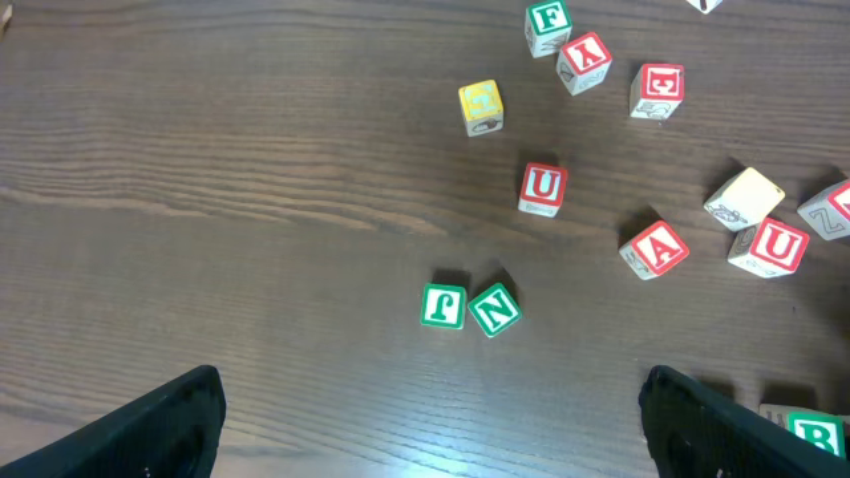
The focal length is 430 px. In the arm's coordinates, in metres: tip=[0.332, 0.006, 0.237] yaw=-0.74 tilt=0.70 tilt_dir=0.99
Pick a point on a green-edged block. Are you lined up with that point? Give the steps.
Green-edged block: at (494, 310)
Going straight down, the gripper lands at: (465, 357)
Error right in the image: about 0.021 m
Error up in the image: about 0.034 m
Image right, in the arm's axes = (cos(yaw), sin(yaw)) = (cos(-0.74), sin(-0.74)) = (0.738, -0.674)
Image up, in the arm's axes = (-sin(yaw), cos(yaw)) = (0.674, 0.738)
Move = error right * image right + error up * image up = 0.021 * (0.738, -0.674) + 0.034 * (0.674, 0.738) = (0.038, 0.011) m
New position = tip + move = (0.332, 0.006) + (0.038, 0.011) = (0.370, 0.017) m
Distance to move = sqrt(0.038^2 + 0.011^2) = 0.040 m
Lined up (within 0.02 m)? 0.040 >= 0.02, so no
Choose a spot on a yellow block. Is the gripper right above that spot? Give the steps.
Yellow block: at (480, 94)
Going straight down, the gripper lands at: (465, 357)
Error right in the image: about 0.014 m
Error up in the image: about 0.204 m
Image right, in the arm's axes = (cos(yaw), sin(yaw)) = (cos(-0.74), sin(-0.74)) = (0.738, -0.674)
Image up, in the arm's axes = (-sin(yaw), cos(yaw)) = (0.674, 0.738)
Move = error right * image right + error up * image up = 0.014 * (0.738, -0.674) + 0.204 * (0.674, 0.738) = (0.148, 0.141) m
New position = tip + move = (0.332, 0.006) + (0.148, 0.141) = (0.480, 0.147) m
Distance to move = sqrt(0.148^2 + 0.141^2) = 0.204 m
Lined up (within 0.02 m)? 0.204 >= 0.02, so no
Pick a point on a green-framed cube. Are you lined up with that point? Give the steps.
Green-framed cube: at (818, 426)
Going straight down, the gripper lands at: (465, 357)
Error right in the image: about 0.220 m
Error up in the image: about -0.038 m
Image right, in the arm's axes = (cos(yaw), sin(yaw)) = (cos(-0.74), sin(-0.74)) = (0.738, -0.674)
Image up, in the arm's axes = (-sin(yaw), cos(yaw)) = (0.674, 0.738)
Move = error right * image right + error up * image up = 0.220 * (0.738, -0.674) + (-0.038) * (0.674, 0.738) = (0.137, -0.176) m
New position = tip + move = (0.332, 0.006) + (0.137, -0.176) = (0.469, -0.170) m
Distance to move = sqrt(0.137^2 + (-0.176)^2) = 0.223 m
Lined up (within 0.02 m)? 0.223 >= 0.02, so no
